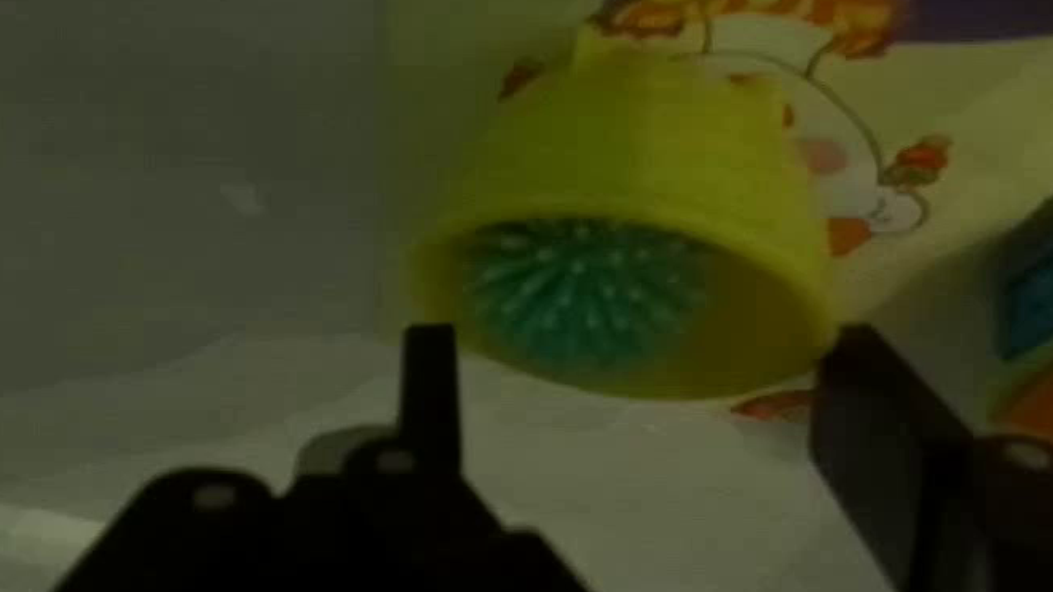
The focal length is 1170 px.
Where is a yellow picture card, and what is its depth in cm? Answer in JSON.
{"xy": [1001, 71], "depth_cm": 15.3}
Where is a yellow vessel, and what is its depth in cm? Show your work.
Position in the image: (638, 152)
Edge pixels: (459, 165), (833, 283)
Apparent size = √((833 − 459)² + (283 − 165)²) = 392 px
Real size ≈ 5.2 cm
Depth = focal length × real size / apparent size = 1170 × 5.2 / 392 = 15.5 cm
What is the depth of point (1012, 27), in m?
0.147
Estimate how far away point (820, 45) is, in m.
0.156
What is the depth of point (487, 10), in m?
0.162
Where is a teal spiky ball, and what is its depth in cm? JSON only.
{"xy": [587, 296], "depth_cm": 16.7}
